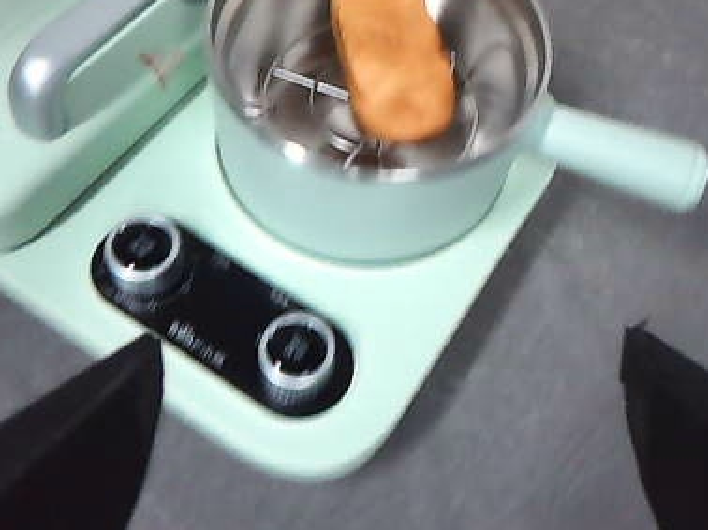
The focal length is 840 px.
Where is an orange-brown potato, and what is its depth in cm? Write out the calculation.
Location: (392, 51)
Edge pixels: (344, 66), (442, 41)
Size in the image = sqrt((442 - 344)^2 + (66 - 41)^2) = 101 px
Actual size: about 4.6 cm
Depth = focal length * actual size / size in the image = 840 * 4.6 / 101 = 38.3 cm
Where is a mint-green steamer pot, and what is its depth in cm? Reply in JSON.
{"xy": [339, 205], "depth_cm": 35.9}
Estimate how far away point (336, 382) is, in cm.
37.2
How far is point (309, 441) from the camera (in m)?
0.360
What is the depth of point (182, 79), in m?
0.434
